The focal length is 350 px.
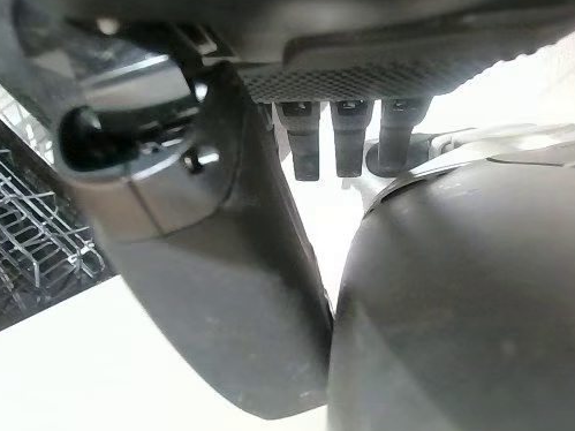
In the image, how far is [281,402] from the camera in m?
0.08

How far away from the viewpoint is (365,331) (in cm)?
6.7

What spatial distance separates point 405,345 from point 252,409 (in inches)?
1.83

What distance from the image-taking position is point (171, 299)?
6.7 cm

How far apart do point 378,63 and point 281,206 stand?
32 mm

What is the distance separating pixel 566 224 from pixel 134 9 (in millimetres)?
81

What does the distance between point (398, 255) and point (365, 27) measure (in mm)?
49

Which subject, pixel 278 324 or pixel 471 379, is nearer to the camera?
pixel 471 379

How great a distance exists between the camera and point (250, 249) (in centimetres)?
6.2

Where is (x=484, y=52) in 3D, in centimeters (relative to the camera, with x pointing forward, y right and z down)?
(6.2, 3.5, -2.9)

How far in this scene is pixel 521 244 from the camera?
6.5 centimetres

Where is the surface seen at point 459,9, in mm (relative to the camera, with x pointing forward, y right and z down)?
(50, 25, -29)

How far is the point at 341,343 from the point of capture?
7.1 cm

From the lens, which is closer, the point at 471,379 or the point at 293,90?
the point at 471,379

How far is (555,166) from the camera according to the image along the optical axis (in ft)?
0.29

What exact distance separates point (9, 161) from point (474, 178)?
725mm

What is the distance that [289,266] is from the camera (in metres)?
0.07

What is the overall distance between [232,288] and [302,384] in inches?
1.33

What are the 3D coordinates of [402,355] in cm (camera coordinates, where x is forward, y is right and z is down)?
(5.8, 2.0, 2.4)

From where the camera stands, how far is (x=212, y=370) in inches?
3.08
